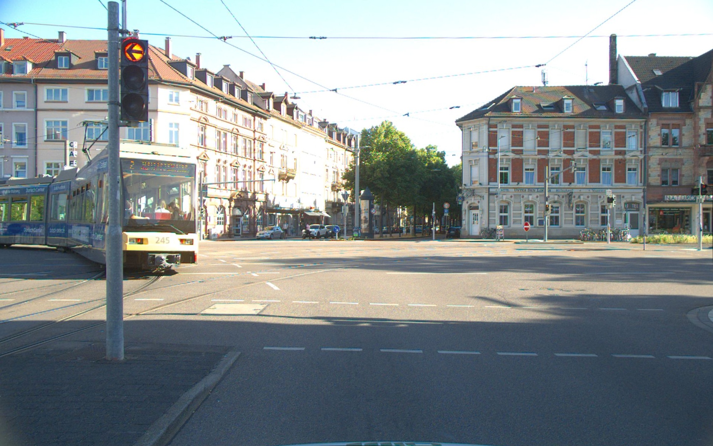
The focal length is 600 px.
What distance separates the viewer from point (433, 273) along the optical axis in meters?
16.8

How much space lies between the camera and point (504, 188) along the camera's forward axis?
57.7 meters

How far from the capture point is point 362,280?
14.6 meters

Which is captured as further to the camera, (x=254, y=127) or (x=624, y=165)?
(x=254, y=127)

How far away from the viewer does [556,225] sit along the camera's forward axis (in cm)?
5826

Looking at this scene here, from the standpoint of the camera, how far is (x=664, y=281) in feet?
50.3

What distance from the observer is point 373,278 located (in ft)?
49.4

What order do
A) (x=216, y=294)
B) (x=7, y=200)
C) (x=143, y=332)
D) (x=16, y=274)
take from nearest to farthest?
(x=143, y=332)
(x=216, y=294)
(x=16, y=274)
(x=7, y=200)

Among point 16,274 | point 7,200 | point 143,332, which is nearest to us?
point 143,332

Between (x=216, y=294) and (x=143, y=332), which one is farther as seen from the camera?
(x=216, y=294)

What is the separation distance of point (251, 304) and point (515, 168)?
167 ft

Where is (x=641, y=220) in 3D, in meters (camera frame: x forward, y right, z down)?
(58.15, 27.11, 0.16)

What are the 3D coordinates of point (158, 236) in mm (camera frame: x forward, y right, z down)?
(14335, -4870, 398)

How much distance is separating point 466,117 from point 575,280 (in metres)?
46.1

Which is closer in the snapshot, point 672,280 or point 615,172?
point 672,280

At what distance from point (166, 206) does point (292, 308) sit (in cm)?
897

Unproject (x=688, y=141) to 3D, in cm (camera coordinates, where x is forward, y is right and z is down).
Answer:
(5826, 3166, -718)

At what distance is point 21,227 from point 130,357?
30966 millimetres

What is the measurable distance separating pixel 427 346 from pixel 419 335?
63 centimetres

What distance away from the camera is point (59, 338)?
7.25 m

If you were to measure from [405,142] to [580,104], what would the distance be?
19.8 meters

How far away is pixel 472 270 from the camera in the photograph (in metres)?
17.9

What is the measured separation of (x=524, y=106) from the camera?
59300mm
